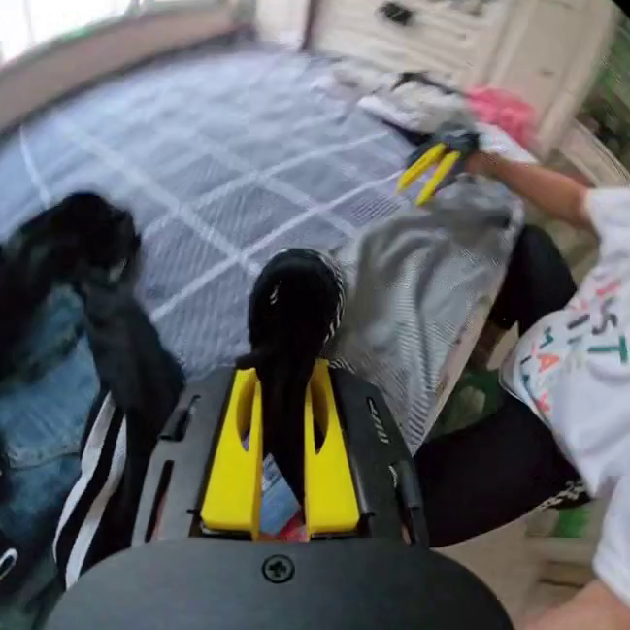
Between the surface at 139,136 and the surface at 86,355, the greater distance from the camera belongs to the surface at 139,136.
Between the surface at 308,206 and the surface at 56,317, the greater distance from the camera belongs to the surface at 308,206.
Between the surface at 296,138 and the surface at 430,400, the greater distance from the camera belongs to the surface at 296,138.
From the viewpoint of this photo, the surface at 96,271 is 25.7 cm away.
The estimated distance from the surface at 308,206 to the surface at 139,136 is 46.3 cm.
